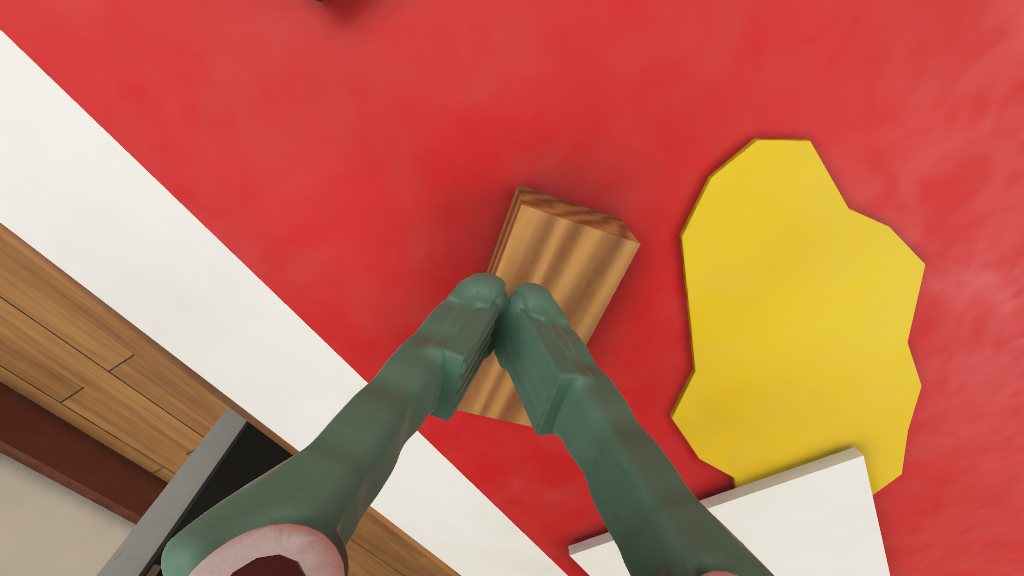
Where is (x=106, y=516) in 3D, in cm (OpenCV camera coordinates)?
(-134.0, 75.5, 132.4)

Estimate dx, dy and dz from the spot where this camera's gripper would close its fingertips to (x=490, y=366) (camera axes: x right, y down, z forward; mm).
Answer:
(-8, 35, 88)

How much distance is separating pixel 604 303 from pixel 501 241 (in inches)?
2.44

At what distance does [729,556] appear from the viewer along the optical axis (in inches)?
2.66

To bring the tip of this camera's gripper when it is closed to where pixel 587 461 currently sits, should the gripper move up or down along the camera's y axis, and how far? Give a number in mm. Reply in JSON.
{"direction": "down", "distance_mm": 32}

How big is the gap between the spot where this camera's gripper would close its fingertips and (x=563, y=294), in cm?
7.3

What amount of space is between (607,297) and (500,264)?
0.058 meters

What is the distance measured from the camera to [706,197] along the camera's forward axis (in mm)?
212

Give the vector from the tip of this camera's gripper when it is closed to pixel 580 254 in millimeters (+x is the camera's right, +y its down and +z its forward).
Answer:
(37, -25, 56)

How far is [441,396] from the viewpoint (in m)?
0.100

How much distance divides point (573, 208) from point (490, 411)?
12.8cm

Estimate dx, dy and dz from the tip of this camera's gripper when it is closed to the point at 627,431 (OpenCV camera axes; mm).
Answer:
(29, 23, -47)

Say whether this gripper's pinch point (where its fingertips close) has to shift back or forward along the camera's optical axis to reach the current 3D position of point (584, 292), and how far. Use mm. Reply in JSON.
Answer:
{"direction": "forward", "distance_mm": 67}

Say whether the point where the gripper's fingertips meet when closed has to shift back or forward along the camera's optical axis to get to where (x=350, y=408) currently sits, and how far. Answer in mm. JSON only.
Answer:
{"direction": "back", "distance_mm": 61}

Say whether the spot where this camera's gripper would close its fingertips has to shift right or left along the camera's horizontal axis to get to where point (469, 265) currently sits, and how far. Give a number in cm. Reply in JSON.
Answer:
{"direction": "left", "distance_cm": 2.1}

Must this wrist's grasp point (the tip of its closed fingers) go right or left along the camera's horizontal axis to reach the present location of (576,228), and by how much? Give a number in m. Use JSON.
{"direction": "right", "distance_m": 0.034}

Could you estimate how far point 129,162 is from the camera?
7.76 inches

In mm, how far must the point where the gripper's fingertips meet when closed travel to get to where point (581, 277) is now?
74

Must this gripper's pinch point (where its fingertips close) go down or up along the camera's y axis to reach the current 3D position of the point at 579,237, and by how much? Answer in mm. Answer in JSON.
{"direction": "up", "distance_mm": 32}

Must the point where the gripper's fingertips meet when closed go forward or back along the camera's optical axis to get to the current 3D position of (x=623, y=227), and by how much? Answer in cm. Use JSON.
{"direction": "forward", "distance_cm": 7.1}
